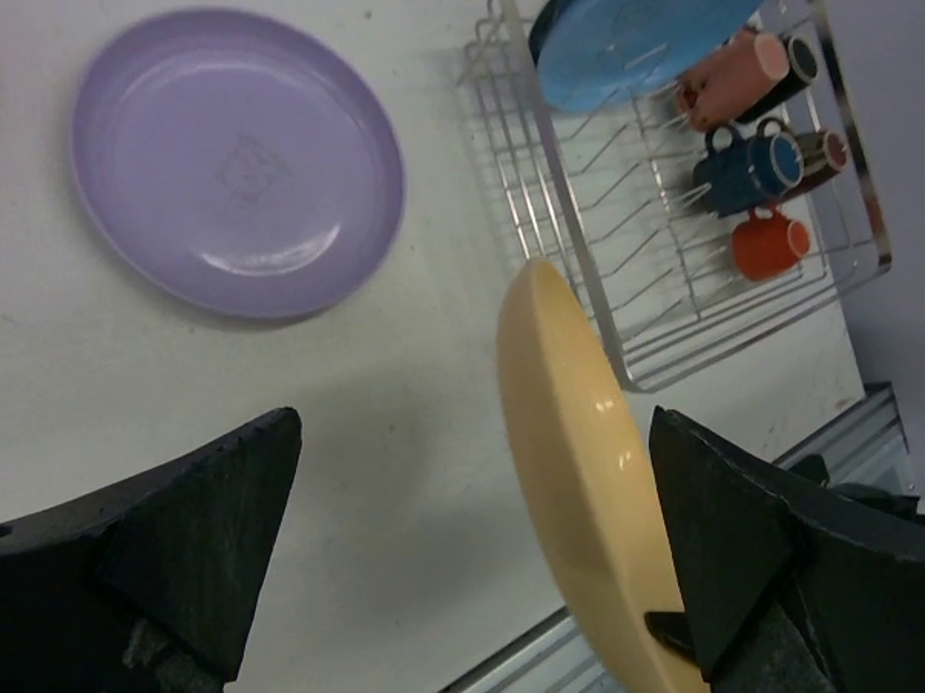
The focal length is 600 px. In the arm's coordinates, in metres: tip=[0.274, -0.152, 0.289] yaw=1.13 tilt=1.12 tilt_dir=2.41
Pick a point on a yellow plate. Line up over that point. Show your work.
Yellow plate: at (546, 377)
Going straight down, the gripper lands at: (258, 453)
Error right in the picture ≈ 0.047 m
Error up in the picture ≈ 0.022 m
Picture right, in the arm's axes = (cos(yaw), sin(yaw)) = (cos(1.13), sin(1.13)) = (0.427, 0.904)
Picture up, in the arm's axes = (-sin(yaw), cos(yaw)) = (-0.904, 0.427)
Move = error right × picture right + error up × picture up = 0.047 × (0.427, 0.904) + 0.022 × (-0.904, 0.427) = (0.000, 0.052) m
Target = tip + move = (0.274, -0.152) + (0.000, 0.052) = (0.274, -0.100) m
Length of the move = √(0.000² + 0.052²) = 0.052 m
Lined up already (within 0.02 m)? 0.052 ≥ 0.02, so no
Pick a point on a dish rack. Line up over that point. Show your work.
Dish rack: at (594, 197)
Going straight down, the gripper lands at: (258, 453)
Error right in the picture ≈ 0.271 m
Error up in the picture ≈ 0.233 m
Picture right, in the arm's axes = (cos(yaw), sin(yaw)) = (cos(1.13), sin(1.13)) = (0.427, 0.904)
Picture up, in the arm's axes = (-sin(yaw), cos(yaw)) = (-0.904, 0.427)
Move = error right × picture right + error up × picture up = 0.271 × (0.427, 0.904) + 0.233 × (-0.904, 0.427) = (-0.095, 0.344) m
Target = tip + move = (0.274, -0.152) + (-0.095, 0.344) = (0.179, 0.192) m
Length of the move = √((-0.095)² + 0.344²) = 0.357 m
Lined up already (within 0.02 m)? 0.357 ≥ 0.02, so no
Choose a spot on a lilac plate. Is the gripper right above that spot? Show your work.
Lilac plate: at (237, 160)
Going straight down, the gripper lands at: (258, 453)
Error right in the picture ≈ -0.031 m
Error up in the picture ≈ 0.187 m
Picture right, in the arm's axes = (cos(yaw), sin(yaw)) = (cos(1.13), sin(1.13)) = (0.427, 0.904)
Picture up, in the arm's axes = (-sin(yaw), cos(yaw)) = (-0.904, 0.427)
Move = error right × picture right + error up × picture up = -0.031 × (0.427, 0.904) + 0.187 × (-0.904, 0.427) = (-0.182, 0.052) m
Target = tip + move = (0.274, -0.152) + (-0.182, 0.052) = (0.092, -0.100) m
Length of the move = √((-0.182)² + 0.052²) = 0.189 m
Lined up (within 0.02 m)? 0.189 ≥ 0.02, so no
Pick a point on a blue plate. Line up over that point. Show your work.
Blue plate: at (618, 29)
Going straight down, the gripper lands at: (258, 453)
Error right in the picture ≈ 0.224 m
Error up in the picture ≈ 0.328 m
Picture right, in the arm's axes = (cos(yaw), sin(yaw)) = (cos(1.13), sin(1.13)) = (0.427, 0.904)
Picture up, in the arm's axes = (-sin(yaw), cos(yaw)) = (-0.904, 0.427)
Move = error right × picture right + error up × picture up = 0.224 × (0.427, 0.904) + 0.328 × (-0.904, 0.427) = (-0.201, 0.343) m
Target = tip + move = (0.274, -0.152) + (-0.201, 0.343) = (0.073, 0.191) m
Length of the move = √((-0.201)² + 0.343²) = 0.398 m
Lined up already (within 0.02 m)? 0.398 ≥ 0.02, so no
